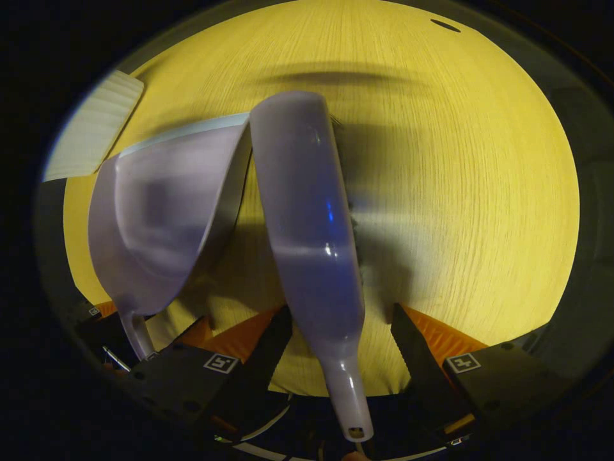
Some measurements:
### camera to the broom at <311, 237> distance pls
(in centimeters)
8.6 centimeters.

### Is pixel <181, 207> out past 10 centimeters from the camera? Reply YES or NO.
YES.

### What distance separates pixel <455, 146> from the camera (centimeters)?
11.3 centimeters.

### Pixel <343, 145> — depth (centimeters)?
12.6 centimeters.

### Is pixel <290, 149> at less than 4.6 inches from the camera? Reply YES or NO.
YES.

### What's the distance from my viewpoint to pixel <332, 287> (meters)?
0.087 meters.

